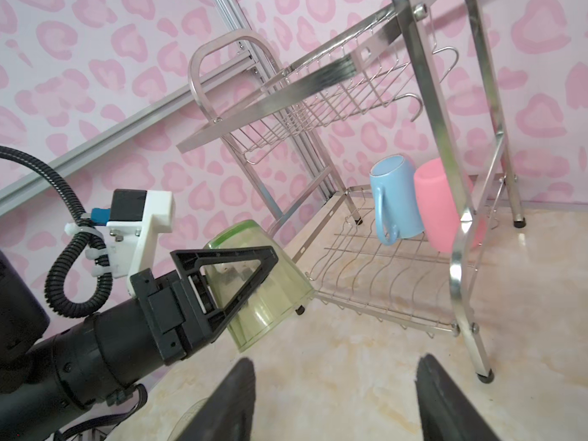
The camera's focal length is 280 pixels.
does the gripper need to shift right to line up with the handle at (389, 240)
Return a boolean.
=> true
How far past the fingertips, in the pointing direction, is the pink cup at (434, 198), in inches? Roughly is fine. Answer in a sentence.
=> Moving straight along its axis, the tool tip reaches the level of the pink cup at (434, 198) after 10 in.
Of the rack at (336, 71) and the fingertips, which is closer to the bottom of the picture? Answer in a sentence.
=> The fingertips are nearer the bottom of the picture than the rack at (336, 71).
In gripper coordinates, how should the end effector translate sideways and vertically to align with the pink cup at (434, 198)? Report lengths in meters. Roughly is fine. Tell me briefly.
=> It's 0.13 m to the right and 0.06 m down.
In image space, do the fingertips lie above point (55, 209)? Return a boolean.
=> False.
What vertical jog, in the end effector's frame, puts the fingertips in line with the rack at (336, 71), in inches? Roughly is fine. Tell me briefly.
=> It's 3 in up in the gripper's frame.
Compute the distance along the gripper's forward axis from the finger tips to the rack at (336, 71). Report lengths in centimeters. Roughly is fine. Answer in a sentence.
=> The remaining forward travel before the fingers are even with the rack at (336, 71) is 13 cm.
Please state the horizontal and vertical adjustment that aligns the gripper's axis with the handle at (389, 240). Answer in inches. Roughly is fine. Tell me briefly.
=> You'd move 4 in to the right and 6 in down.
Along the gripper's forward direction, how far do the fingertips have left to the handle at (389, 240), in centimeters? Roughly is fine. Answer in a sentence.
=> The forward offset of the handle at (389, 240) from the gripper's fingertips along the tool axis is 31 cm.
